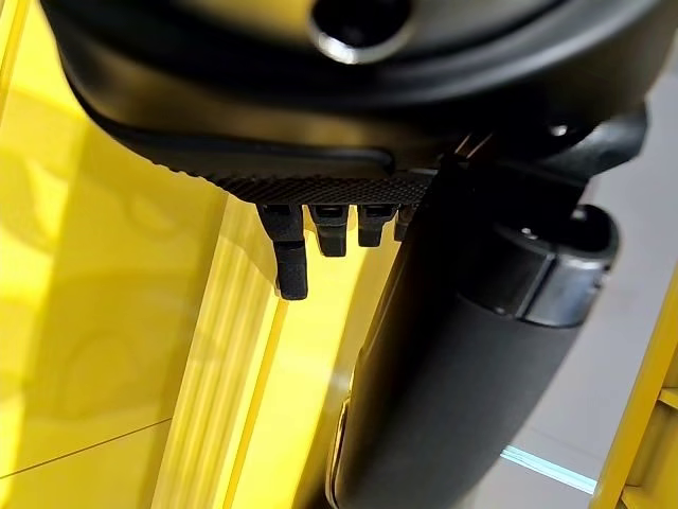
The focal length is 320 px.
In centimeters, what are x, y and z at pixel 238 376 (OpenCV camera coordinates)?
(-6.7, 6.3, 18.7)

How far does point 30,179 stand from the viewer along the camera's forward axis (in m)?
0.36

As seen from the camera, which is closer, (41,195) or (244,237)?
(244,237)

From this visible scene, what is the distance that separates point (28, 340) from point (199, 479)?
1.249 ft

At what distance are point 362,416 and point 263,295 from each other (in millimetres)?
110

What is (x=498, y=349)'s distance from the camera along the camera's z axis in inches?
2.47

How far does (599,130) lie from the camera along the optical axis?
0.05m

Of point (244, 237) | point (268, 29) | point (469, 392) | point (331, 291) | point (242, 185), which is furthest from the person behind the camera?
point (331, 291)

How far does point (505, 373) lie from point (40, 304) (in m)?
0.55

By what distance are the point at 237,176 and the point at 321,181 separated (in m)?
0.02

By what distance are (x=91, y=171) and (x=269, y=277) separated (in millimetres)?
395

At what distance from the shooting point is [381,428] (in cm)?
7.8

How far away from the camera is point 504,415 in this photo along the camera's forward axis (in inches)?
2.82

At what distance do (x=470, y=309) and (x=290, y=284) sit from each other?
0.12 m

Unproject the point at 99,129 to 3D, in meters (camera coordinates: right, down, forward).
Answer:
(-0.316, -0.170, 0.396)

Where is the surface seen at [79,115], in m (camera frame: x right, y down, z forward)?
(-0.323, -0.179, 0.375)

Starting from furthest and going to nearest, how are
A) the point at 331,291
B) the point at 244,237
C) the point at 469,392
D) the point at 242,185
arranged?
the point at 331,291 > the point at 244,237 > the point at 242,185 > the point at 469,392

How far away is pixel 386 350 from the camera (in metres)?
0.08

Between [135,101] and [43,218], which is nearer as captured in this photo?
[135,101]

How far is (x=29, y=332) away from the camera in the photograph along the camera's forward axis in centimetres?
40.6

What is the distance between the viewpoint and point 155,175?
477 mm

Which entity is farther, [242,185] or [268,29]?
[242,185]

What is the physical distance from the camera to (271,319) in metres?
0.19
